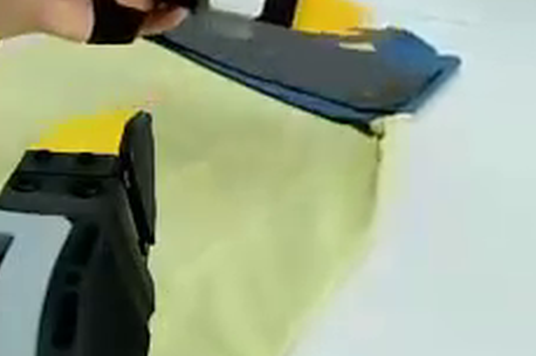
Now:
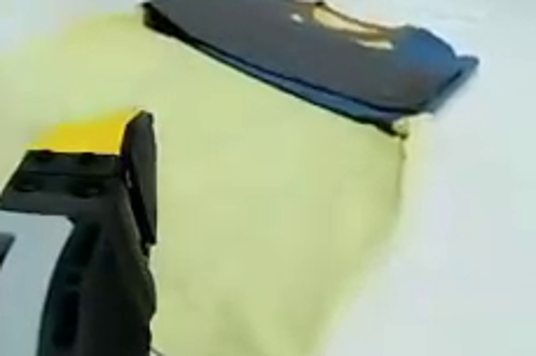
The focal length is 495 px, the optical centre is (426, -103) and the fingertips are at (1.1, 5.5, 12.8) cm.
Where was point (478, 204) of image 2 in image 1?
[456, 204]
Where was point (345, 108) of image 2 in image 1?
[323, 110]
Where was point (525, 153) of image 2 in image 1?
[506, 152]
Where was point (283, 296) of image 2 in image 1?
[258, 295]
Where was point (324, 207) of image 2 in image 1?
[299, 207]
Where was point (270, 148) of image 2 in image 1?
[248, 150]
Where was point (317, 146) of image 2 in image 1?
[294, 147]
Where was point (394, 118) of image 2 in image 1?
[371, 118]
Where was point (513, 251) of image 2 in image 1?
[492, 251]
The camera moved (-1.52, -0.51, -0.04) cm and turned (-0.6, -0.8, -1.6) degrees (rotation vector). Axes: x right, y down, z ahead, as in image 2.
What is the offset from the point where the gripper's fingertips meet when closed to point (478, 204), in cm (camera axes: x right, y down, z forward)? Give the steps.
Same point in image 1: (456, 204)
Lens distortion: too large to triangulate
Depth ≈ 27.0 cm
Right of the camera ≈ 3.3 cm
Down from the camera ≈ 19.6 cm
Offset = (right, down, depth) - fingertips = (3.3, 19.6, 27.0) - (1.1, 5.5, 12.8) = (2.2, 14.1, 14.2) cm
Between the fingers? no
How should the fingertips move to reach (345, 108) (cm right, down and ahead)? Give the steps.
Same point in image 1: (323, 110)
Lens distortion: too large to triangulate
Depth ≈ 36.0 cm
Right of the camera ≈ -6.4 cm
Down from the camera ≈ 16.6 cm
Offset = (right, down, depth) - fingertips = (-6.4, 16.6, 36.0) - (1.1, 5.5, 12.8) = (-7.5, 11.1, 23.2) cm
Between the fingers? no
